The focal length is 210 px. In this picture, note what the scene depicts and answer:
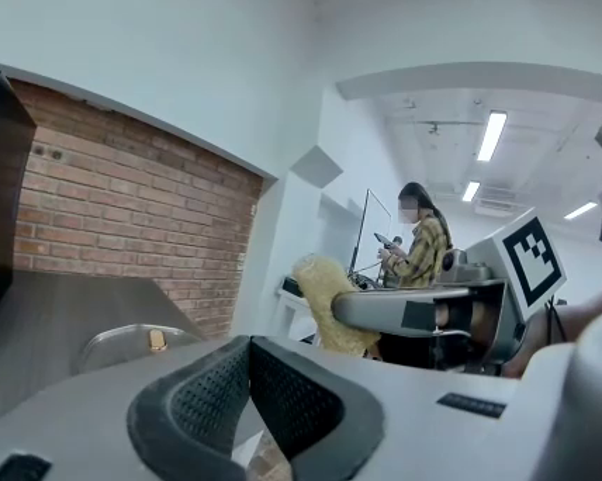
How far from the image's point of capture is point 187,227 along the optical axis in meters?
0.94

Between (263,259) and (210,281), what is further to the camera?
(263,259)

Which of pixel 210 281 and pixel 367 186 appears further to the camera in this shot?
pixel 367 186

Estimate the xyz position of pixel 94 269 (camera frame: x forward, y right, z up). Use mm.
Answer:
(591, -808, -129)

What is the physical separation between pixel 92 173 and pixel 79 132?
6.66 inches

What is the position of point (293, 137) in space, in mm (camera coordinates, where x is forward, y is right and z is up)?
(1209, -28, 624)

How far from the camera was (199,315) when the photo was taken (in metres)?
1.08

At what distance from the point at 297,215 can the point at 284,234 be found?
6.44 inches

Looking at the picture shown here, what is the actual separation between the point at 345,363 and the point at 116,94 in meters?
0.91

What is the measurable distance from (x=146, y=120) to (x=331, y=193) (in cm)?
147.0

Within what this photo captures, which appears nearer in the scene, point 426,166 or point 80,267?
point 80,267

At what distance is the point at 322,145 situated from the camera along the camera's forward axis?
1.20m

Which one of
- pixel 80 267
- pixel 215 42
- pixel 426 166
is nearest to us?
pixel 80 267

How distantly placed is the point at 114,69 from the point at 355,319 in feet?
3.14

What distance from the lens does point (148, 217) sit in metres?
0.76

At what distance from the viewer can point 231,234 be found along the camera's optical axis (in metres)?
1.18

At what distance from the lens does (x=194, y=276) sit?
1018mm

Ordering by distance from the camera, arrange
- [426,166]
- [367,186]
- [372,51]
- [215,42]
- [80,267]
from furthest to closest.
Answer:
[426,166], [367,186], [372,51], [215,42], [80,267]

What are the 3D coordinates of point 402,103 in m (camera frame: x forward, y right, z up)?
(2.549, 1.462, 1.807)

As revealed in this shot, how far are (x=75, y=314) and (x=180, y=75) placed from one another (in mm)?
943

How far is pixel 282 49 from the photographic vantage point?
3.535ft

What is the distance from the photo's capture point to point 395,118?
2.93m

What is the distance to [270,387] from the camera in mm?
85
